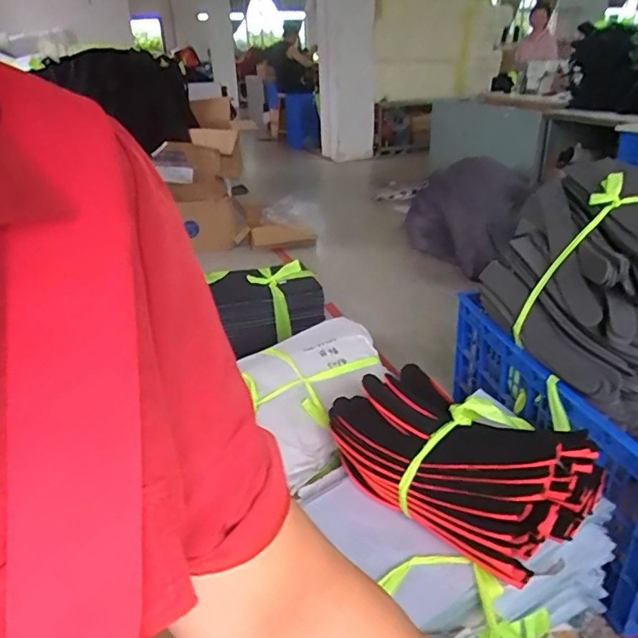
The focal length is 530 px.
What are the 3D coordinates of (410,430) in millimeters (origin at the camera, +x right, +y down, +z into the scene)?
(177, 216, 1021)

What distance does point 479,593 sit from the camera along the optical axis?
2.871 feet

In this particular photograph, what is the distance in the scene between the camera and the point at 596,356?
1.073 meters

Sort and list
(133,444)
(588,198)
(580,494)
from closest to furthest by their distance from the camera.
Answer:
(133,444) → (580,494) → (588,198)

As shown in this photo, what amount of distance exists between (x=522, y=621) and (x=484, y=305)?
0.725 m

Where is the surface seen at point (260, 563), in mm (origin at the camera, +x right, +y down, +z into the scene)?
(-29, 119, 258)

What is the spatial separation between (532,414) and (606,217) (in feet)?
1.568

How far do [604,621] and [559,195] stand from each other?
3.028ft

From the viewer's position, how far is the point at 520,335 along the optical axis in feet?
4.016

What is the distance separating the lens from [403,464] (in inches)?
38.42

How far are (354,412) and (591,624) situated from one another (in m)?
0.643

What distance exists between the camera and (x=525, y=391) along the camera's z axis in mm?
1255

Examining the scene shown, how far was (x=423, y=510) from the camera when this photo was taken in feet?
3.040

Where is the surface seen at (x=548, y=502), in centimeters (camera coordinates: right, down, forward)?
(35.4, 28.5, 81.8)

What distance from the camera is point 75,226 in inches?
5.96

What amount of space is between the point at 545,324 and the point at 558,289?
0.082 m

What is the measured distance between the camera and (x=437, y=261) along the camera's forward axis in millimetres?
2641

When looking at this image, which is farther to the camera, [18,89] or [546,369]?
[546,369]

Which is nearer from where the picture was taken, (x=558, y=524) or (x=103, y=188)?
(x=103, y=188)

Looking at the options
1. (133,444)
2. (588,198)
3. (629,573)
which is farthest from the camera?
(588,198)

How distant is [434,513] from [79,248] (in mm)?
879

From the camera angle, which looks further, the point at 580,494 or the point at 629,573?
the point at 629,573

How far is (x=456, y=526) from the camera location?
87.5cm
